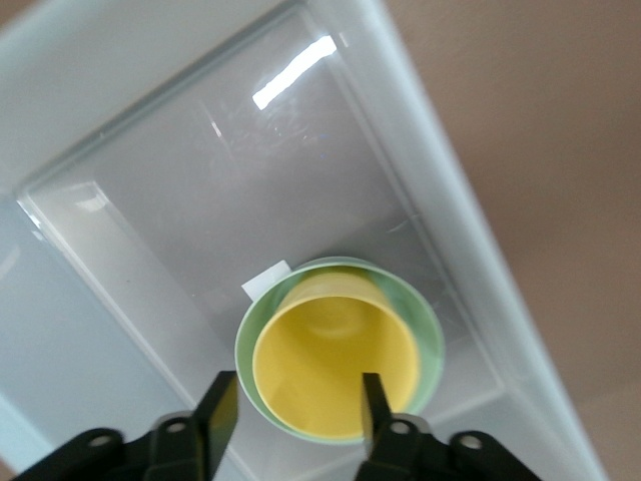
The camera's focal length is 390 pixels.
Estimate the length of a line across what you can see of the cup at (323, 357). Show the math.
True span ≈ 11.3 cm
Edge pixels: (248, 396), (429, 304)
Span in pixels = sqrt((429 - 248)^2 + (396 - 304)^2) = 203 px
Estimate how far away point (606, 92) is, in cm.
21.5
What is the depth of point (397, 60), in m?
0.214
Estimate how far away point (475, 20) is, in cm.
20.5
